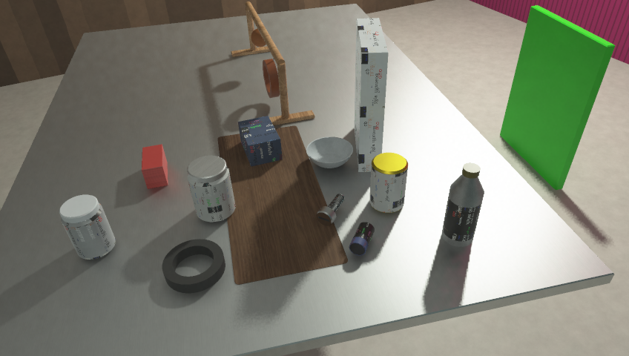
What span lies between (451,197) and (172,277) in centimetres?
52.5

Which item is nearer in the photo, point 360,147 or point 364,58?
point 364,58

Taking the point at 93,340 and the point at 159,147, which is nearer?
the point at 93,340

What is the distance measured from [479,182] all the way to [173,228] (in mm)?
611

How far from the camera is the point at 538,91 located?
221.2 centimetres

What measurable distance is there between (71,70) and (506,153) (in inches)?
80.52

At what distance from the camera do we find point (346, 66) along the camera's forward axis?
157.5 cm

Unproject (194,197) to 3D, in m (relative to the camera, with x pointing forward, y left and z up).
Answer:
(0.951, 0.243, -0.040)

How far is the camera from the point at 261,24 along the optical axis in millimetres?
1406

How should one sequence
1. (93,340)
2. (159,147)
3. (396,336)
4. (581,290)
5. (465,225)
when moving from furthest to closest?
(581,290) > (396,336) > (159,147) > (465,225) > (93,340)

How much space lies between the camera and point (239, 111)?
1.357 meters

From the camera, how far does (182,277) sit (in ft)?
2.755

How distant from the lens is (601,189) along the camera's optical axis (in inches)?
86.70

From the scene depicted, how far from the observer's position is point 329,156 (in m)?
1.157

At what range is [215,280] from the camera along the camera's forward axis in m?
0.853

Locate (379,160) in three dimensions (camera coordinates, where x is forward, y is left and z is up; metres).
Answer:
(0.954, -0.132, 0.035)

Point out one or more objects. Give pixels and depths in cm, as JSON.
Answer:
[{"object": "jar", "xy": [87, 227], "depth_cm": 86.2}, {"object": "can", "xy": [388, 182], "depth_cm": 93.5}, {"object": "battery", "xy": [362, 238], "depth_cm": 88.9}, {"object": "bottle", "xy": [463, 207], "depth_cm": 84.7}]

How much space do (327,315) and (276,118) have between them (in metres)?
0.653
